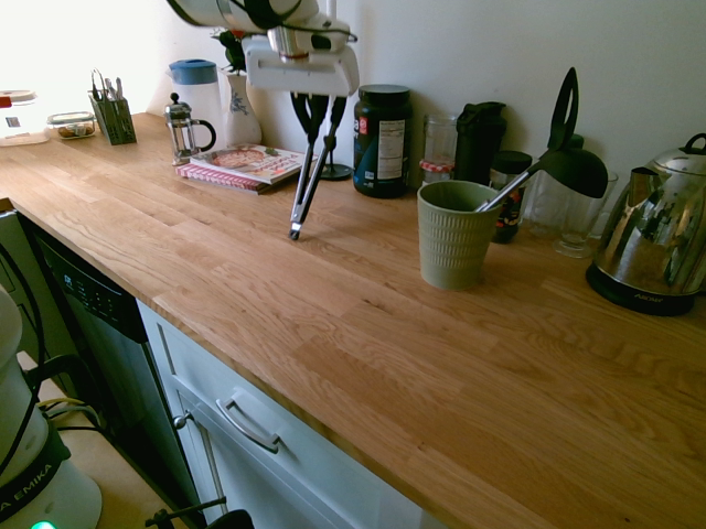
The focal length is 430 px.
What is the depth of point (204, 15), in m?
0.59
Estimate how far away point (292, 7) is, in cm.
58.1
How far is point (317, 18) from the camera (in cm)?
65.1
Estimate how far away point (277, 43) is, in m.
0.67
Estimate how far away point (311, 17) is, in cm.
64.2
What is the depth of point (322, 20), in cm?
65.7
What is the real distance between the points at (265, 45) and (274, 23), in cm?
13.6
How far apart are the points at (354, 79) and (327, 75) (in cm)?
4.6
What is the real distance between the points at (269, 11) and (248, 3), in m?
0.03
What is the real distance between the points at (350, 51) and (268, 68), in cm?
14.9
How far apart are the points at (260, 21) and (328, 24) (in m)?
0.13
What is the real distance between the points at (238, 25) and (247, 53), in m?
0.15
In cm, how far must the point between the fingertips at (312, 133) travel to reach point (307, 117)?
4.1
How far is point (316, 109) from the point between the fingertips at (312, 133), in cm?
5.9
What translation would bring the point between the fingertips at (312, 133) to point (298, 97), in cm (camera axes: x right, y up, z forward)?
-2.0, 4.6, -6.1
